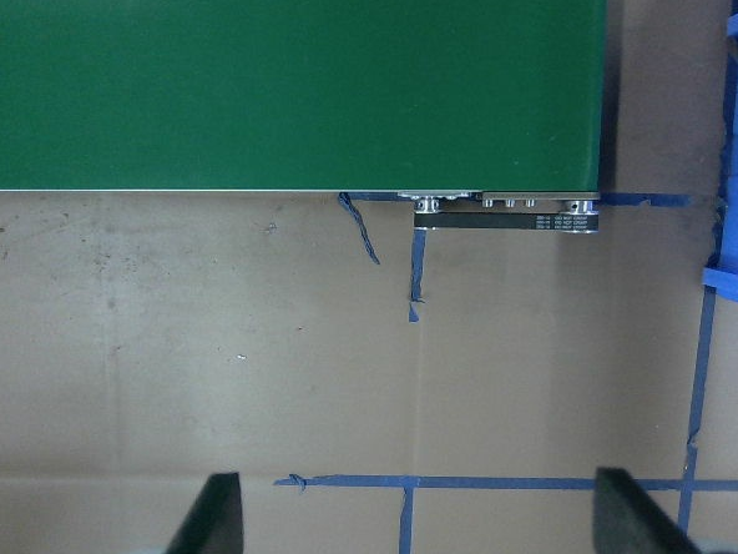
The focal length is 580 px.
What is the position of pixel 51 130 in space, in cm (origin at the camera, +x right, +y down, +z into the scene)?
(-20.7, -9.6, 37.9)

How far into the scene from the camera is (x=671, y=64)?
0.441m

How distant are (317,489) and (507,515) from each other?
164 millimetres

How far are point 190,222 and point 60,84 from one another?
0.426ft

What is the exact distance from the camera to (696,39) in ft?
1.438

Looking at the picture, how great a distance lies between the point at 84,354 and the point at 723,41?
559mm

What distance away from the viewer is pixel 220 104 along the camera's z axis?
378 millimetres

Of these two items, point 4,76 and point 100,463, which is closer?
point 4,76

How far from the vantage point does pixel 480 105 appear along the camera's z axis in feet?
1.243

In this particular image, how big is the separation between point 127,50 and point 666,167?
15.79 inches

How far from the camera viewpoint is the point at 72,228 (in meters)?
0.457

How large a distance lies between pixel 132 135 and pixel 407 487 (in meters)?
0.345

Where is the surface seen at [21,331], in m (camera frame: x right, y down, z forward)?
(-0.280, 0.044, 0.468)

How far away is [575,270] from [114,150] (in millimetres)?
351

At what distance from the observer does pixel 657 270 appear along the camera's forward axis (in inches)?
18.27

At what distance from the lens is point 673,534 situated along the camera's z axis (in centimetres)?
11.2

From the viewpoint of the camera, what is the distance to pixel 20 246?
458mm

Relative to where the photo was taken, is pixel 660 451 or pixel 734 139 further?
pixel 660 451

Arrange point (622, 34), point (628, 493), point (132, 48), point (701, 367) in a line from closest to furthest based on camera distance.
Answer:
point (628, 493) < point (132, 48) < point (622, 34) < point (701, 367)

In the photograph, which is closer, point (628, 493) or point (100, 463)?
point (628, 493)

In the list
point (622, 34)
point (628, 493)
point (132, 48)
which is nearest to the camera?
point (628, 493)

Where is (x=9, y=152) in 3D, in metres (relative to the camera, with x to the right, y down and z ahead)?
(-0.236, -0.082, 0.380)

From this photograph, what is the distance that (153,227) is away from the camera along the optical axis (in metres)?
0.457
